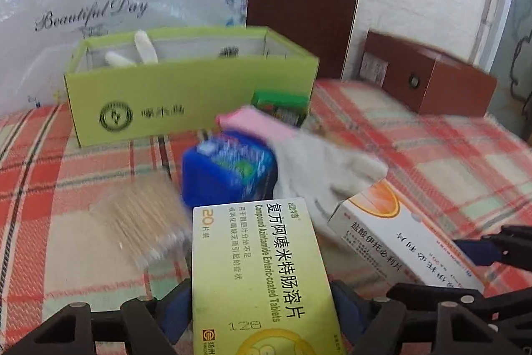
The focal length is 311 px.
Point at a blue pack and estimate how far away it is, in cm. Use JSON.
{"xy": [230, 173], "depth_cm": 20.8}
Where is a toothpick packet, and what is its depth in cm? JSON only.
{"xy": [146, 219], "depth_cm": 23.4}
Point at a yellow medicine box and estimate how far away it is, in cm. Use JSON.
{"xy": [263, 286], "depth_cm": 14.2}
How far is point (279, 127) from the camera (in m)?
0.28
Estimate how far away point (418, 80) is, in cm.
44.9
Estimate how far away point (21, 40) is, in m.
0.30
